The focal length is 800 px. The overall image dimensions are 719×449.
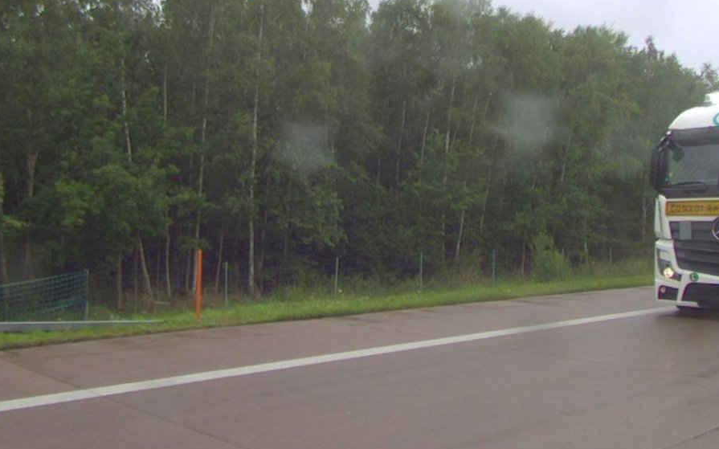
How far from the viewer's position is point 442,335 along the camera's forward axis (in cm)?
1067

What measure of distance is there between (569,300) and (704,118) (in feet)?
13.5

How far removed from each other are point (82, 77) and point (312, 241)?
1280 centimetres

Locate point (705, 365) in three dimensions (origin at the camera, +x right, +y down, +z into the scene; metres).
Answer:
(3.61, 1.42, 8.72)

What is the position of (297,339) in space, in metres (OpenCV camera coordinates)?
(-0.81, 1.41, 10.13)

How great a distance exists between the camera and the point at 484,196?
129ft

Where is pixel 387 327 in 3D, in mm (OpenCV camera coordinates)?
(385, 1409, 11462)

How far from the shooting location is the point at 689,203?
13710 mm

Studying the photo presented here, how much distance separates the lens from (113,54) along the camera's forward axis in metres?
28.0

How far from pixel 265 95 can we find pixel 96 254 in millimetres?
9308

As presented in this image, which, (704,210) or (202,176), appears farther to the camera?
(202,176)

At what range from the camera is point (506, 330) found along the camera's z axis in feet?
36.9

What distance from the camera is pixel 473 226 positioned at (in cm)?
4051

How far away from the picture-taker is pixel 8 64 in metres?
27.4

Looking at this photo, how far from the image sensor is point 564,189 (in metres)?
45.0

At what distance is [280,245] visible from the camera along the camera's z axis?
3327 centimetres

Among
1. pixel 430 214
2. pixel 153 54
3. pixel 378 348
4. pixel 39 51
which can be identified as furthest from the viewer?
pixel 430 214

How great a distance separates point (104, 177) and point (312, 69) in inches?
436

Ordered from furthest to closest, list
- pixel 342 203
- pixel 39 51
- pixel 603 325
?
1. pixel 342 203
2. pixel 39 51
3. pixel 603 325

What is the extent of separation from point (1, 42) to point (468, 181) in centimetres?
2421

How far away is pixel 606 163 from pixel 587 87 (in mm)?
10102

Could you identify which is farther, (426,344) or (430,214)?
(430,214)
